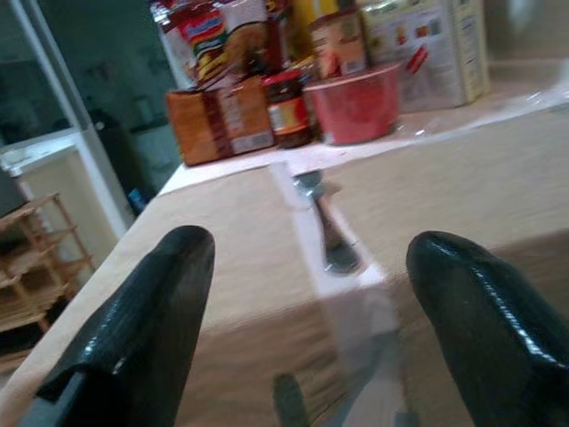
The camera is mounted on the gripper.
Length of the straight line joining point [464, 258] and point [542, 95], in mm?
About 501 mm, straight-line.
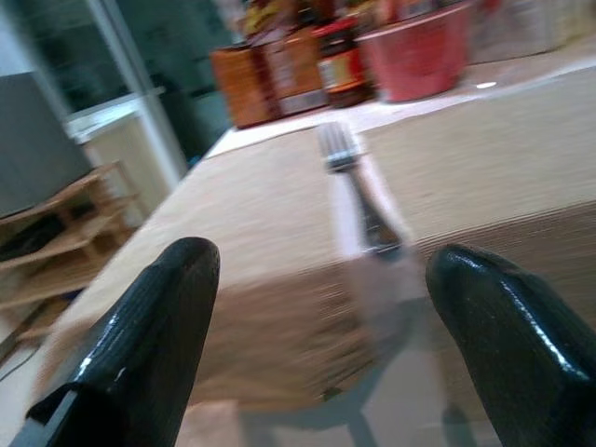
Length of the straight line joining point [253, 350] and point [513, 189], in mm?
About 172 mm, straight-line.
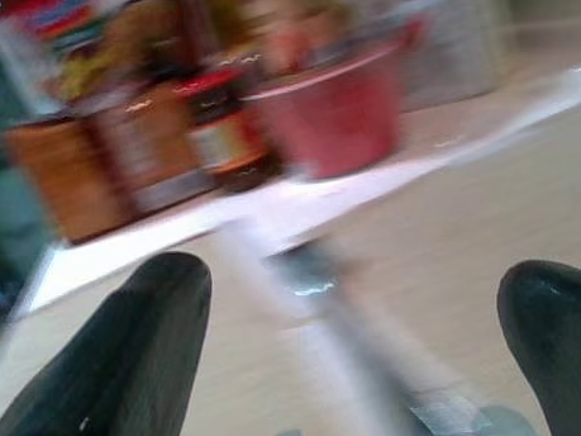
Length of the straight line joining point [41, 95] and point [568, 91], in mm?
About 475 mm, straight-line.
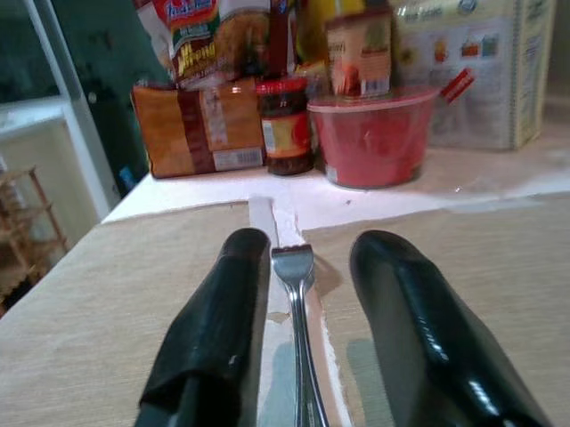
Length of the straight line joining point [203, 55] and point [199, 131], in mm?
About 92 mm, straight-line.
